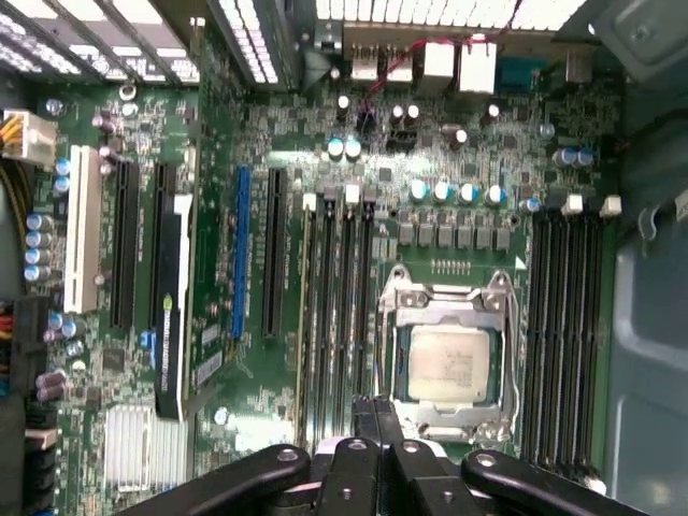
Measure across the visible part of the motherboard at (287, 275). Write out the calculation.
Actual span: about 31.6 cm
Opposite edges: (34, 268), (612, 284)
Span in the image = sqrt((612 - 34)^2 + (284 - 268)^2) = 578 px
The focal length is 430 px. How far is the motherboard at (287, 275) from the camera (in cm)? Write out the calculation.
Distance from the camera = focal length * actual span / span in the image = 430 * 31.6 / 578 = 23.5 cm
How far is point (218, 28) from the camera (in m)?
0.17
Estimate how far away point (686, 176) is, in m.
0.19
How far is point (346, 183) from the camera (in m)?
0.23
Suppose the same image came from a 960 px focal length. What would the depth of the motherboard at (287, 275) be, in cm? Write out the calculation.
Distance from the camera = focal length * actual span / span in the image = 960 * 31.6 / 578 = 52.5 cm
